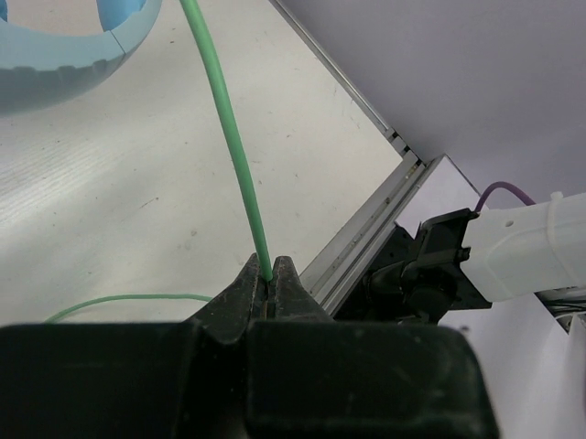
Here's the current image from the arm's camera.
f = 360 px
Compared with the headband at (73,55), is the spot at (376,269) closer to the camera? no
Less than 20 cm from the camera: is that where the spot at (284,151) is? no
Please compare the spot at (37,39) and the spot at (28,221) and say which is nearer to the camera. the spot at (37,39)
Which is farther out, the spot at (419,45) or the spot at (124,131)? the spot at (419,45)
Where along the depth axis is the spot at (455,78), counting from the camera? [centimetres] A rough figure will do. 50 cm
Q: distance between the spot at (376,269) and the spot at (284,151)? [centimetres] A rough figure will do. 18 cm
